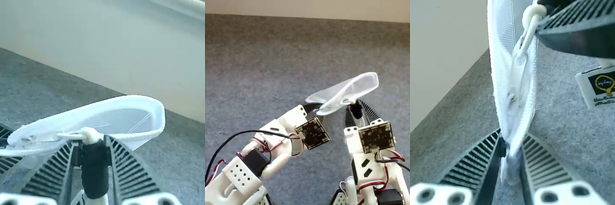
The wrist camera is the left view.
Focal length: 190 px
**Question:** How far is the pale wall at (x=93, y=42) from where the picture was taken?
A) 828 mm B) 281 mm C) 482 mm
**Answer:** C)

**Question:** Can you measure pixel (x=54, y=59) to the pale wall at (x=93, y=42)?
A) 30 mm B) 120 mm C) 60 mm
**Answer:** B)

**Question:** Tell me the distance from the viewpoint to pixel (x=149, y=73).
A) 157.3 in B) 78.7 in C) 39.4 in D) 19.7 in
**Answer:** D)

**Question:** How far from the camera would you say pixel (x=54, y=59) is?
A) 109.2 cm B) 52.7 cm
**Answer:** B)

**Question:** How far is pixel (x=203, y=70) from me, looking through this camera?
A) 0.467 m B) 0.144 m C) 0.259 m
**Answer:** A)

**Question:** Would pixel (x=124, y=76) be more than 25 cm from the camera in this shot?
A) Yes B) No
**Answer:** A)

